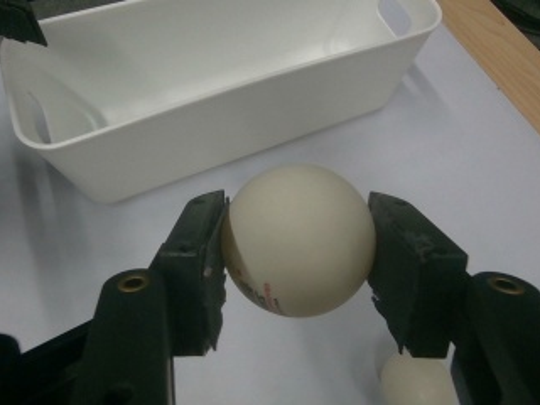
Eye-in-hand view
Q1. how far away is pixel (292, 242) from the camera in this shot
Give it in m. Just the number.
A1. 0.070

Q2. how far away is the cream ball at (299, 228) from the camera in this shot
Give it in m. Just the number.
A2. 0.071

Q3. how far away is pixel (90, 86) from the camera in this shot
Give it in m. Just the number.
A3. 0.281

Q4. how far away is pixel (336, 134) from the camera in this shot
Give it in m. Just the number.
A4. 0.319

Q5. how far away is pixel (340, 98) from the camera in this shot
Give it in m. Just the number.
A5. 0.277

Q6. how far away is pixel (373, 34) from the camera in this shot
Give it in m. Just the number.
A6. 0.315

